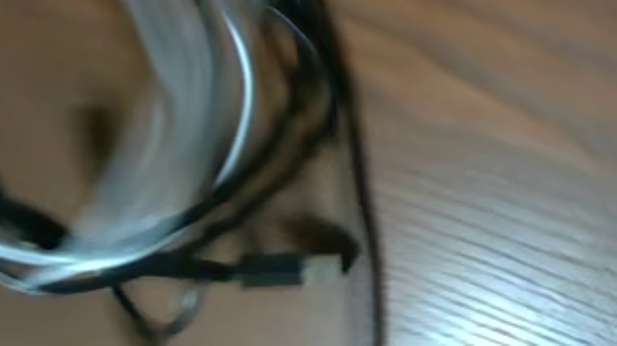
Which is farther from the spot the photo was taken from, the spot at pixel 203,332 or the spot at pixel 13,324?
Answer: spot at pixel 13,324
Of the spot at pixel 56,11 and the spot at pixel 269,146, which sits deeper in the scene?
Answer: spot at pixel 56,11
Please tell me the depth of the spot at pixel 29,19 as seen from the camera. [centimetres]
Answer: 29.2
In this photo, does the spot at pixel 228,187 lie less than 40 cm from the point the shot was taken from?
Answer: Yes
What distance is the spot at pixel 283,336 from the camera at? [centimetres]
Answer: 23.6
